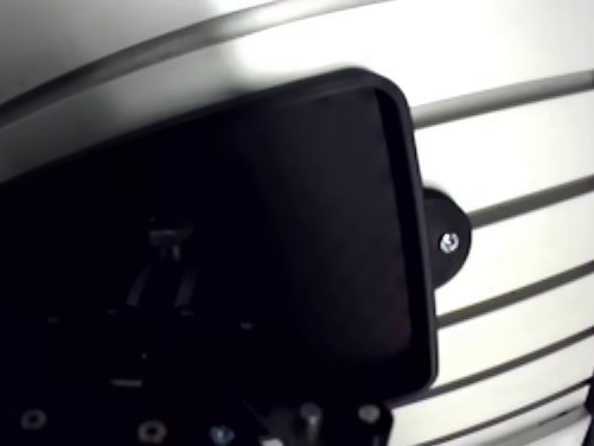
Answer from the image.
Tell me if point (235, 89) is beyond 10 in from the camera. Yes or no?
no
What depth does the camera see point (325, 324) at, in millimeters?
approximately 194 mm
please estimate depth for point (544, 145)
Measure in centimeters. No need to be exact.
approximately 18 cm
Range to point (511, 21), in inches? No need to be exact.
approximately 6 in
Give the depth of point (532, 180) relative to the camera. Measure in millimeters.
approximately 182 mm
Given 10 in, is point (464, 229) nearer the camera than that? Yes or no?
yes
